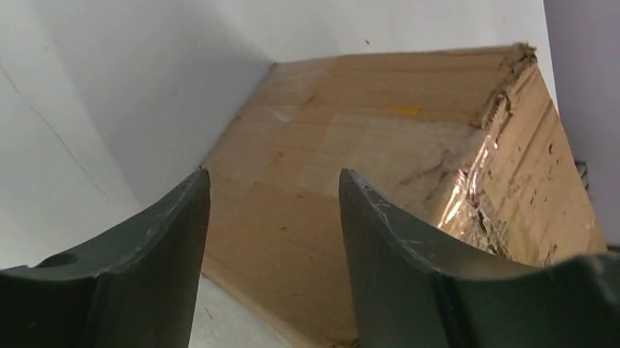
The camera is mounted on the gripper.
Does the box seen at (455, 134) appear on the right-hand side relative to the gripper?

yes

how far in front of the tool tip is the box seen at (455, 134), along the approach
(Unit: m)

0.014 meters

